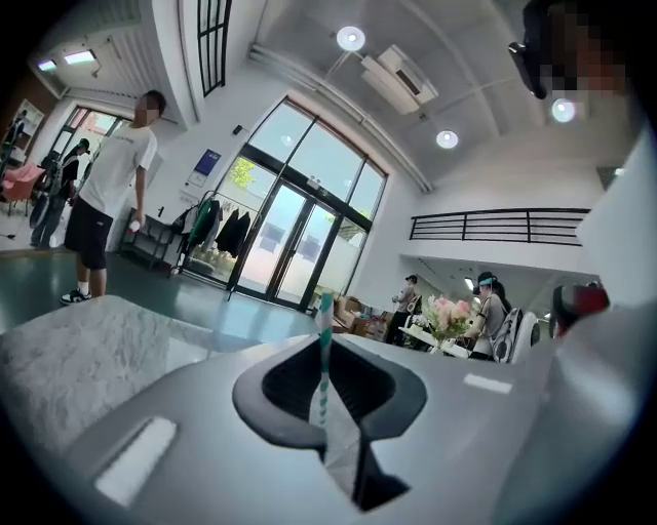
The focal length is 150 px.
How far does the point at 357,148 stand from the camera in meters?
3.45

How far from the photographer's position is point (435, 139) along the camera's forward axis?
2997mm

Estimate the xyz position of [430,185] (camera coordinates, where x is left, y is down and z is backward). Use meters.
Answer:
(-3.172, -2.322, -3.932)

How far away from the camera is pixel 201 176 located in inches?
73.93

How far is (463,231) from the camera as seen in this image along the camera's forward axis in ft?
9.64

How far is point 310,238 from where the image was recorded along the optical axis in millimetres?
3265

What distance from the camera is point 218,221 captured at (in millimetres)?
2087

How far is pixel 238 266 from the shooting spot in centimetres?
267.5

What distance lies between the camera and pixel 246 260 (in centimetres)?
276.3

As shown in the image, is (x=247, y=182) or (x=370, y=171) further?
(x=370, y=171)

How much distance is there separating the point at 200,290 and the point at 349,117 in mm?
4776

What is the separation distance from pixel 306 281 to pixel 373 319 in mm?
1715

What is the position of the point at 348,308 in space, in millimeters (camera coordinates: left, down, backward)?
(-468, 1016, -3217)

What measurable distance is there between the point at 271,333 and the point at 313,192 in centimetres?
274.2

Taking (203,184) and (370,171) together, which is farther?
(370,171)

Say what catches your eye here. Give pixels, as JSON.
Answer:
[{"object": "green-and-white striped straw", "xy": [323, 327]}]

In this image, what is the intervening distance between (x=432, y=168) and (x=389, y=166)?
1732 mm

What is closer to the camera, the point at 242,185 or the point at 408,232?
the point at 242,185
